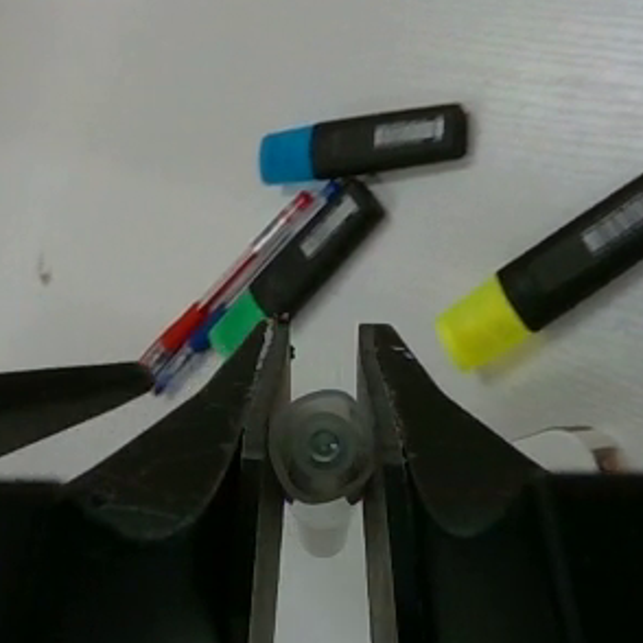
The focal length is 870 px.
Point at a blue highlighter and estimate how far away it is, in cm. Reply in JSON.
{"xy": [364, 145], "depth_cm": 37.4}
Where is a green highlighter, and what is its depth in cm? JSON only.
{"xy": [298, 270], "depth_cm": 38.5}
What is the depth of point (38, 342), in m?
0.528
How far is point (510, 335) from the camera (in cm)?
31.5
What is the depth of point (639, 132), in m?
0.311
